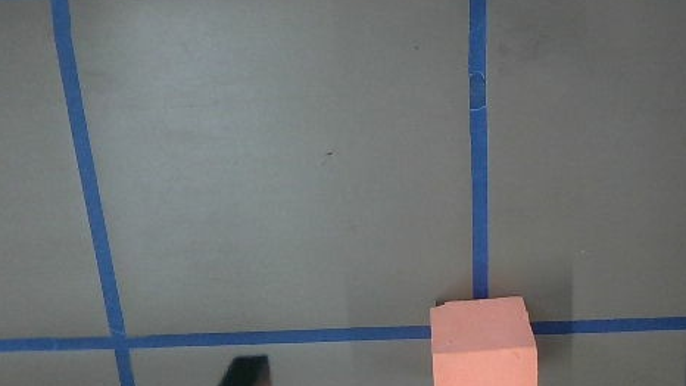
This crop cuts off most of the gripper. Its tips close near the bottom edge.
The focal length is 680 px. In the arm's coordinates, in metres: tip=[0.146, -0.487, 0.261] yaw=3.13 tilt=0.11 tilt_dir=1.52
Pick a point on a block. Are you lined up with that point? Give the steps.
Block: pixel (485, 355)
Where the gripper would land: (445, 120)
Error right in the image: about 0.018 m
Error up in the image: about -0.128 m
Image right, in the arm's axes = (cos(yaw), sin(yaw)) = (cos(3.13), sin(3.13)) = (-1.000, 0.012)
Image up, in the arm's axes = (-sin(yaw), cos(yaw)) = (-0.012, -1.000)
Move = error right * image right + error up * image up = 0.018 * (-1.000, 0.012) + (-0.128) * (-0.012, -1.000) = (-0.016, 0.128) m
Target = tip + move = (0.146, -0.487) + (-0.016, 0.128) = (0.130, -0.359) m
Distance to move = sqrt((-0.016)^2 + 0.128^2) = 0.129 m
Lined up (within 0.02 m)? 0.129 >= 0.02, so no
